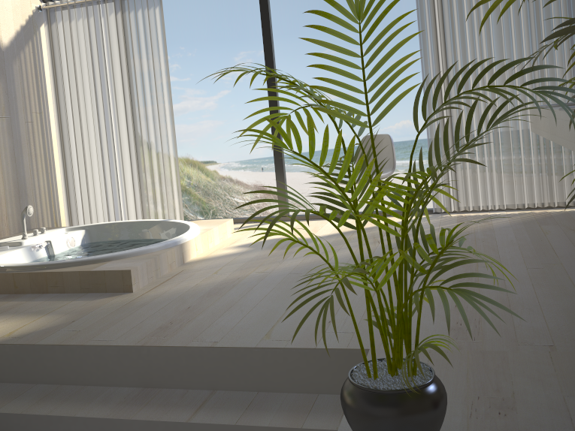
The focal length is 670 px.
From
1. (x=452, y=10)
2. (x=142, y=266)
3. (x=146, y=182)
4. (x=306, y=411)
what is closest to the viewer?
(x=306, y=411)

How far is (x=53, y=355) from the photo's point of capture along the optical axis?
2831 mm

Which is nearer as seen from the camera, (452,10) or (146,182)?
(452,10)

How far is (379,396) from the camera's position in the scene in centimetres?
160

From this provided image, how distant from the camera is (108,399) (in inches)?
104

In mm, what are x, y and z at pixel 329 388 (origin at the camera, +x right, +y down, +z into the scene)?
(153, 634, 2532)

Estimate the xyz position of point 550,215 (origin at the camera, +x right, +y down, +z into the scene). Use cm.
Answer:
(185, 0, 479)

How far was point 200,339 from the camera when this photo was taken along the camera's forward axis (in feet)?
8.97

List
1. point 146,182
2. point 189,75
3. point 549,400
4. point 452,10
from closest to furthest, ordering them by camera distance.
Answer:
point 549,400 < point 452,10 < point 146,182 < point 189,75

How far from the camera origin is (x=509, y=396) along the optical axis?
200cm

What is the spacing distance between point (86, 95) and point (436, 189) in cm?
460

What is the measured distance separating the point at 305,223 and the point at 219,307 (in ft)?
7.58

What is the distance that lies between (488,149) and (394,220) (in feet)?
2.87

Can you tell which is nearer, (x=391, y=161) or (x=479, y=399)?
(x=479, y=399)

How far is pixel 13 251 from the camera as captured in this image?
14.9ft

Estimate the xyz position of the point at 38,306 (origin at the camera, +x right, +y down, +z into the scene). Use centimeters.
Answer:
(-130, 48, 348)

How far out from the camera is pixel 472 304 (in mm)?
1473

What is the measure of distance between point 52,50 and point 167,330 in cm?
385

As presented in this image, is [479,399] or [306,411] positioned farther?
[306,411]

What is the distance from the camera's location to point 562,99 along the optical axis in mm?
4839

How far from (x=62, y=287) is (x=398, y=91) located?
1254cm

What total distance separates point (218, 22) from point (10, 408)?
44.3 ft

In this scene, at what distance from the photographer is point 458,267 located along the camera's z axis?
3.55m
